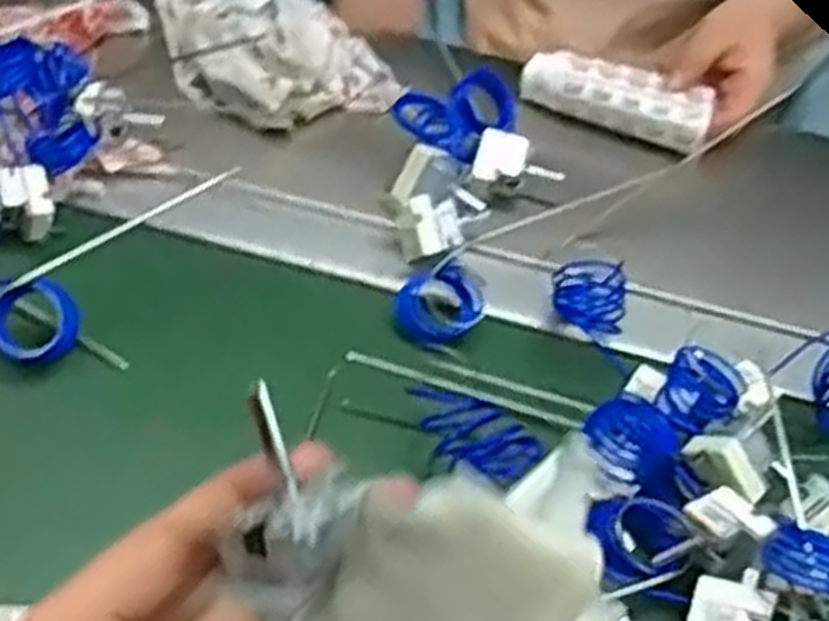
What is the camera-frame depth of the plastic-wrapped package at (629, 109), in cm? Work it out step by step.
Opposite edges: (522, 70), (711, 124)
Real size across the line of sight ≈ 13.7 cm
Size in pixels = √((711 − 522)² + (124 − 70)²) = 197 px
Focal length ≈ 1100 px
Depth = focal length × real size / size in pixels = 1100 × 13.7 / 197 = 76.5 cm
